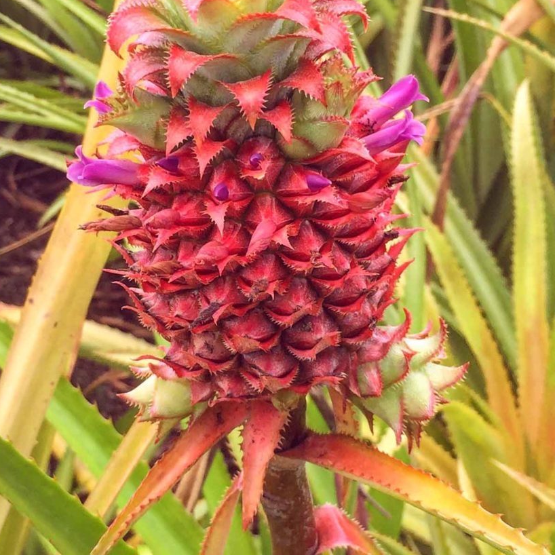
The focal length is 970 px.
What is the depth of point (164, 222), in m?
0.281
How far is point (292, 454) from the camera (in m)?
0.301
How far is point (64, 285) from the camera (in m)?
0.389
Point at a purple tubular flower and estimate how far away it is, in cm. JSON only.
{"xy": [102, 171], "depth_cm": 29.6}
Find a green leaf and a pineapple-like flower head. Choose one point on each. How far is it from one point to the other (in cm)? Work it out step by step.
Green leaf: at (528, 264), depth ≈ 48.3 cm
Pineapple-like flower head: at (256, 176), depth ≈ 27.2 cm
Offset across the image ≈ 15.1 cm
Depth offset = 48.3 - 27.2 = 21.1 cm
Straight-line distance = √(offset across the image² + depth offset²) = √(15.1² + 21.1²) = 25.9 cm
